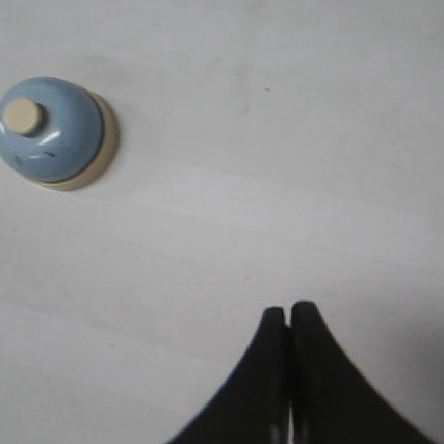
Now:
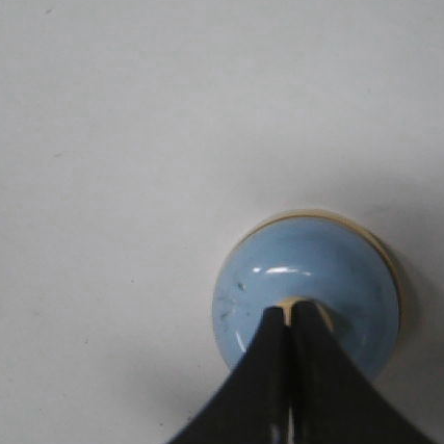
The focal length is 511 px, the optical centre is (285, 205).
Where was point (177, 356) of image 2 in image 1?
[1, 202]
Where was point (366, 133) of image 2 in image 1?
[80, 47]
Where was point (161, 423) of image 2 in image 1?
[0, 245]
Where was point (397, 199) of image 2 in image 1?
[106, 75]
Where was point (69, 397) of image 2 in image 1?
out of view
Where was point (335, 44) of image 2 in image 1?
[52, 8]
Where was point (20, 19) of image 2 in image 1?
out of view
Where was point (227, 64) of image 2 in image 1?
out of view
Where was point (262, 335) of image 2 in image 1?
on the gripper
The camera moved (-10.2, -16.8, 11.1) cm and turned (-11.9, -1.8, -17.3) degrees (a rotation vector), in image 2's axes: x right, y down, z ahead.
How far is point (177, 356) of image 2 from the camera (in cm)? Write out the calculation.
In image 1: (1, 202)
Lens distortion: small
Without the rotation = (1, 202) rotated by (11.9, 1.8, 17.3) degrees = (41, 12)
Parallax in y = 12 − 356 = -344 px
Pixels from centre = 12 − 205 = -193 px
Depth = (focal length × move down − pixels from centre × move ahead) ÷ parallax = (511 × (-16.8) − (-193) × 11.1) ÷ (-344) = (-8584.8 − (-2142.3)) ÷ (-344) = -6442.5 ÷ (-344) = 18.7 cm
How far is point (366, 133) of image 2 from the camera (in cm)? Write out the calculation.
In image 1: (80, 47)
Lens distortion: small
Without the rotation = (80, 47) rotated by (11.9, 1.8, 17.3) degrees = (156, -134)
Parallax in y = -134 − 133 = -267 px
Pixels from centre = -134 − 205 = -339 px
Depth = (focal length × move down − pixels from centre × move ahead) ÷ parallax = (511 × (-16.8) − (-339) × 11.1) ÷ (-267) = (-8584.8 − (-3762.9)) ÷ (-267) = -4821.9 ÷ (-267) = 18.1 cm
